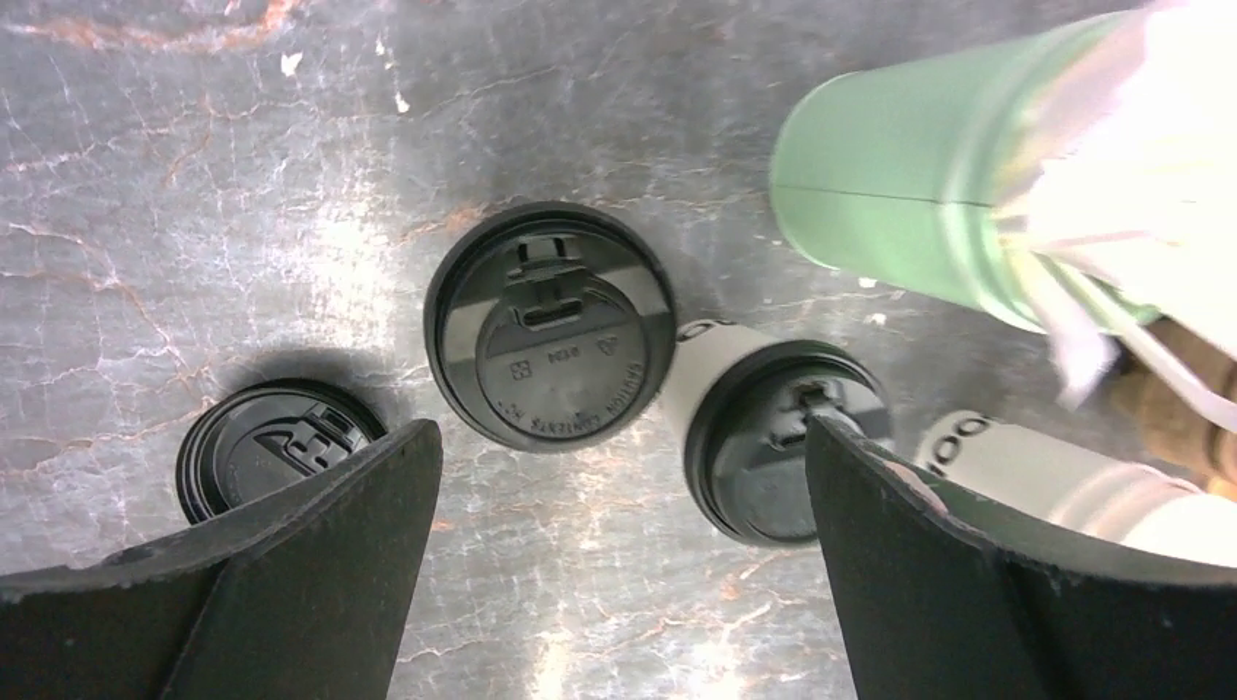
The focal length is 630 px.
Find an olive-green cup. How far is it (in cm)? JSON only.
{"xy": [550, 346], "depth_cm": 21.4}
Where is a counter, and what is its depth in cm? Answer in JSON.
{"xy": [219, 175], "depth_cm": 27.9}
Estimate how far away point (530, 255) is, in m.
0.202
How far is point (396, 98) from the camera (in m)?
0.287
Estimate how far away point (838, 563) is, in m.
0.124
